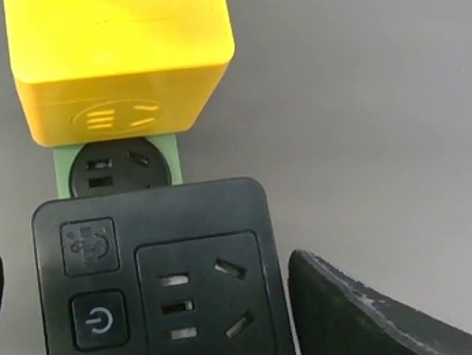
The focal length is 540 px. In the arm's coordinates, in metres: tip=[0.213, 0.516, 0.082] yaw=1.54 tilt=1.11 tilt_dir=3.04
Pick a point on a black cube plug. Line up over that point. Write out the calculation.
Black cube plug: at (168, 331)
Going straight down, the gripper lands at: (144, 265)
Error right in the image ~ 0.003 m
Error up in the image ~ -0.018 m
Image right, in the arm's axes = (cos(yaw), sin(yaw)) = (cos(1.54), sin(1.54)) = (0.031, 1.000)
Image up, in the arm's axes = (-sin(yaw), cos(yaw)) = (-1.000, 0.031)
Move = error right * image right + error up * image up = 0.003 * (0.031, 1.000) + (-0.018) * (-1.000, 0.031) = (0.018, 0.002) m
Target = tip + move = (0.213, 0.516) + (0.018, 0.002) = (0.231, 0.518) m
Distance to move = sqrt(0.018**2 + 0.002**2) = 0.018 m
Lined up to begin with (within 0.02 m)? 0.018 < 0.02, so yes
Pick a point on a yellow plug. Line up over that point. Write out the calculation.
Yellow plug: at (123, 51)
Going straight down, the gripper lands at: (144, 265)
Error right in the image ~ -0.010 m
Error up in the image ~ 0.052 m
Image right, in the arm's axes = (cos(yaw), sin(yaw)) = (cos(1.54), sin(1.54)) = (0.031, 1.000)
Image up, in the arm's axes = (-sin(yaw), cos(yaw)) = (-1.000, 0.031)
Move = error right * image right + error up * image up = -0.010 * (0.031, 1.000) + 0.052 * (-1.000, 0.031) = (-0.052, -0.008) m
Target = tip + move = (0.213, 0.516) + (-0.052, -0.008) = (0.161, 0.508) m
Distance to move = sqrt((-0.052)**2 + (-0.008)**2) = 0.053 m
Lined up to begin with (within 0.02 m)? 0.053 >= 0.02, so no
